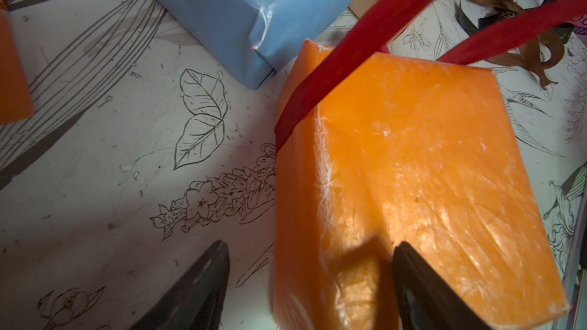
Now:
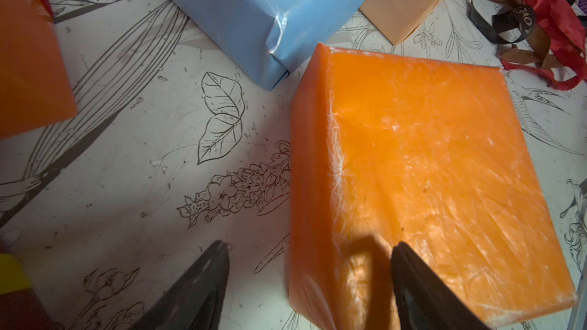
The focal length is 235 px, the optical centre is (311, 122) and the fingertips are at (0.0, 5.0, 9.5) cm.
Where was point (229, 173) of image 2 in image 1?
[209, 178]
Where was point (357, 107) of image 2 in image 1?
[346, 111]
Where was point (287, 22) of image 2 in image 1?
[273, 15]
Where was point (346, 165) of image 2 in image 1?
[335, 175]
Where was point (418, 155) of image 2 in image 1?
[410, 162]
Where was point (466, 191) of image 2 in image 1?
[459, 199]
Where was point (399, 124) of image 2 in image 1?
[391, 130]
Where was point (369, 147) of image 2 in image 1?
[358, 155]
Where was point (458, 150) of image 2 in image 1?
[451, 155]
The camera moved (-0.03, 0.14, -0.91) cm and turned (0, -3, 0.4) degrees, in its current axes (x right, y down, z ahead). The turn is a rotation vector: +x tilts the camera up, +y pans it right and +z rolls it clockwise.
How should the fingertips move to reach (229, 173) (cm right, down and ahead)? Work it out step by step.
In image 1: (209, 178)
Lens distortion: small
Corrected for the turn = (209, 178) rotated by (0, 3, -0.4) degrees = (224, 177)
Disparity in x = 224 - 229 = -5 px, too small to triangulate
Estimated depth ~ 16.4 cm
Right of the camera ~ -5.7 cm
Down from the camera ~ 3.3 cm
Offset = (right, down, depth) - fingertips = (-5.7, 3.3, 16.4) - (0.0, 5.0, 9.5) = (-5.7, -1.7, 6.9) cm
Is that point where the fingertips would close? no
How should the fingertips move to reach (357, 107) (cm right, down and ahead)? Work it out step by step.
In image 1: (346, 111)
Lens distortion: small
Corrected for the turn = (346, 111) rotated by (0, 3, -0.4) degrees = (359, 111)
Disparity in y = 111 - 107 = 4 px, too small to triangulate
Estimated depth ~ 11.7 cm
Right of the camera = (x - centre x) * depth / focal length = (357 - 311) * 11.7 / 235 = 2.3 cm
Down from the camera = (y - centre y) * depth / focal length = (107 - 122) * 11.7 / 235 = -0.7 cm
Offset = (right, down, depth) - fingertips = (2.3, -0.7, 11.7) - (0.0, 5.0, 9.5) = (2.3, -5.7, 2.2) cm
Is that point where the fingertips would close? no
